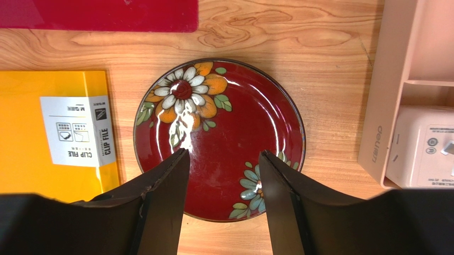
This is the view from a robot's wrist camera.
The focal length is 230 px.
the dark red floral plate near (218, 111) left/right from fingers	5 millimetres to the left.
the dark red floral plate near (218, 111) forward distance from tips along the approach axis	62 millimetres.
